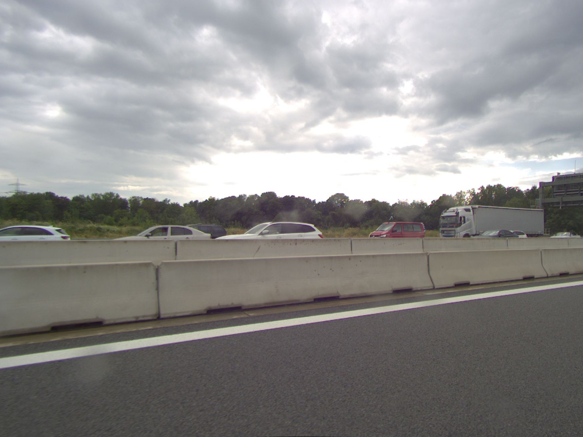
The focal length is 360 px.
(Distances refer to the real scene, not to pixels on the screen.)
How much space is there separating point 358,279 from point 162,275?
3833mm

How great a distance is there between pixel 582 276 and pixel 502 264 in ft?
7.66

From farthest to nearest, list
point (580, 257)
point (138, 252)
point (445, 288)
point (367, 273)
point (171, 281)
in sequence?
point (580, 257)
point (138, 252)
point (445, 288)
point (367, 273)
point (171, 281)

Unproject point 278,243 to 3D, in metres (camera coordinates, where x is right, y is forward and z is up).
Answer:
(-0.40, 11.46, -0.78)

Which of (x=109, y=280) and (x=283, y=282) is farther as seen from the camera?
(x=283, y=282)

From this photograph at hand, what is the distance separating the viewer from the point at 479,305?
639cm

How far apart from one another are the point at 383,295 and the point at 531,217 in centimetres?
4504

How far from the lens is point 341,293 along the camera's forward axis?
277 inches

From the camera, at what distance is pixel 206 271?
5897 millimetres

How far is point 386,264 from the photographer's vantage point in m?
7.84

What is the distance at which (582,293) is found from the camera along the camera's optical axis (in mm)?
7576

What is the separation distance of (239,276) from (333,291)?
6.36ft

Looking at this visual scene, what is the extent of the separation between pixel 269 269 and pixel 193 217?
5983 centimetres

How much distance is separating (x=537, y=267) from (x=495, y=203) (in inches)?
1294

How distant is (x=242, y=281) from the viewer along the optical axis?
244 inches

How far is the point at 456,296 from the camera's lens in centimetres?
700

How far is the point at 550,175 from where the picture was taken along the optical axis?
64.0m

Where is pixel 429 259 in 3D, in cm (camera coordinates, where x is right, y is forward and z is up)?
(330, 848, -95)

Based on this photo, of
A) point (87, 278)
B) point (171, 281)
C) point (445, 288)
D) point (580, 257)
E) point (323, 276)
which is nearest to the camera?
point (87, 278)

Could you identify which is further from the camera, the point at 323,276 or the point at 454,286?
the point at 454,286

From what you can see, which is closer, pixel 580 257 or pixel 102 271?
pixel 102 271

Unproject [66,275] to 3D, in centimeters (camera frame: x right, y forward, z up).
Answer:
(-308, 502, -76)

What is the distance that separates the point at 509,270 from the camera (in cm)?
987
